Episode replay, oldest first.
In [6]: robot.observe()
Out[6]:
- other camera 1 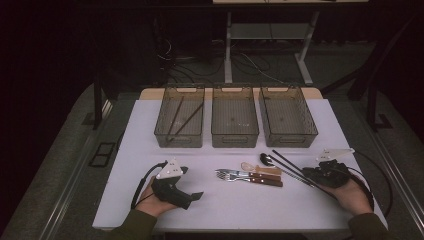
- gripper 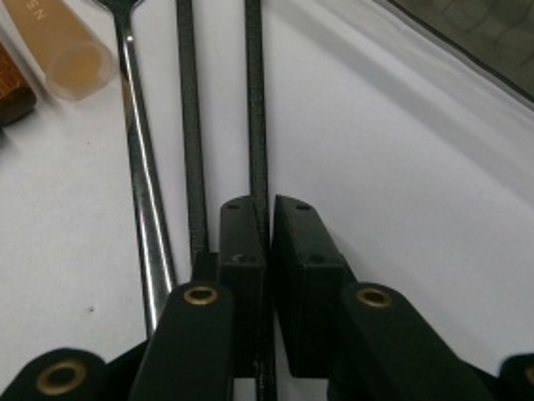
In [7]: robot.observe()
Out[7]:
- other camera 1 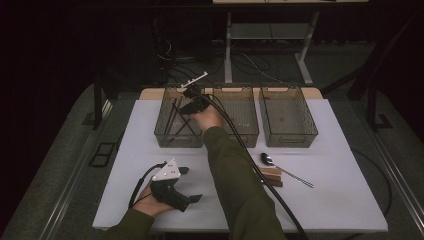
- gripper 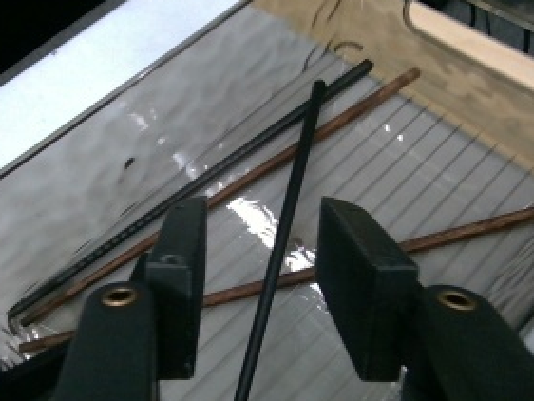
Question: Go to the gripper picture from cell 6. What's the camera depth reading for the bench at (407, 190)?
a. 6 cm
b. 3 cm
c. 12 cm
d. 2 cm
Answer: c. 12 cm

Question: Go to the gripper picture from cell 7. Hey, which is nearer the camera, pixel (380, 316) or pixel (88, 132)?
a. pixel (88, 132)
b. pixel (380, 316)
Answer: b. pixel (380, 316)

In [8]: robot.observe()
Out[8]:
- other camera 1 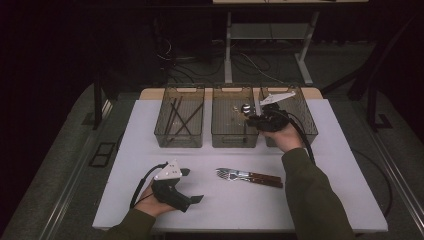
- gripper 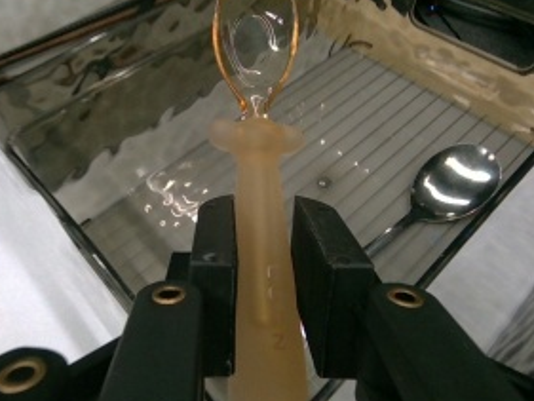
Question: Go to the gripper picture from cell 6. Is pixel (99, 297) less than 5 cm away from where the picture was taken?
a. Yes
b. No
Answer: b. No

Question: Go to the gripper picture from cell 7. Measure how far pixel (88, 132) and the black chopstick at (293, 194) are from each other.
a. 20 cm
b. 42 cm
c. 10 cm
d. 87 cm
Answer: c. 10 cm

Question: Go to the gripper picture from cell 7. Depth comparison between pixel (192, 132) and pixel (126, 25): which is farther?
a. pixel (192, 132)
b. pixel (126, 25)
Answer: b. pixel (126, 25)

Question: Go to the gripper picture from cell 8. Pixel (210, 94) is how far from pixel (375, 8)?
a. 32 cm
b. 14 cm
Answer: b. 14 cm

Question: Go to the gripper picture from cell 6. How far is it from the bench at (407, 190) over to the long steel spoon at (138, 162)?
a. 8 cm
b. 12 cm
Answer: a. 8 cm

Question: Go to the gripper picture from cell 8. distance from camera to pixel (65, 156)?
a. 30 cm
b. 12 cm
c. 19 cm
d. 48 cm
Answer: c. 19 cm

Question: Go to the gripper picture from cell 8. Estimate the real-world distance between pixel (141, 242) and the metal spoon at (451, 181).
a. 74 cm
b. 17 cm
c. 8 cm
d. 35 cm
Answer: b. 17 cm

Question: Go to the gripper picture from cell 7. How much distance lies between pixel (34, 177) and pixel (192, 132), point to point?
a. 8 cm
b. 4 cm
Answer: a. 8 cm

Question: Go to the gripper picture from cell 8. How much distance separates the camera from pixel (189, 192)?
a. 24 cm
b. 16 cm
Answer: a. 24 cm

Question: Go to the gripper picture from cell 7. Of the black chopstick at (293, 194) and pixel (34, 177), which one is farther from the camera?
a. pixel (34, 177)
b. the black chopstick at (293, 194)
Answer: b. the black chopstick at (293, 194)

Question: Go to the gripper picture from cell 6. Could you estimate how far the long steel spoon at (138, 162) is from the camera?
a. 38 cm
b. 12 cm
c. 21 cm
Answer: b. 12 cm

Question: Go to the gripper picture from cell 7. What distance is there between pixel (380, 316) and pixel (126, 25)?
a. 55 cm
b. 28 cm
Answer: b. 28 cm

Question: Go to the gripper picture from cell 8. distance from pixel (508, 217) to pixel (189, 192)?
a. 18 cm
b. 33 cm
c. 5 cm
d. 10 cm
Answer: a. 18 cm

